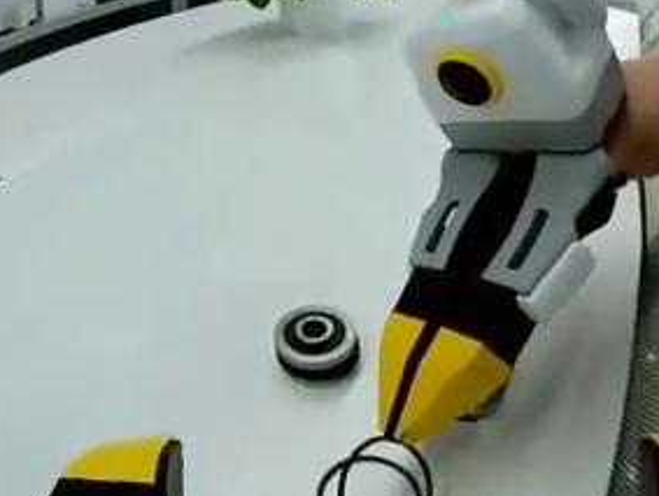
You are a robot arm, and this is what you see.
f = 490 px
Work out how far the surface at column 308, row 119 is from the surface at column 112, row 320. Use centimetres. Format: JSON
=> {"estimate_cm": 31.7}
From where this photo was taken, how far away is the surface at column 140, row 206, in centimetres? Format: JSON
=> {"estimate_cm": 39.4}
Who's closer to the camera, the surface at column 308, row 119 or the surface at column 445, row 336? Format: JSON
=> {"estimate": "surface at column 445, row 336"}
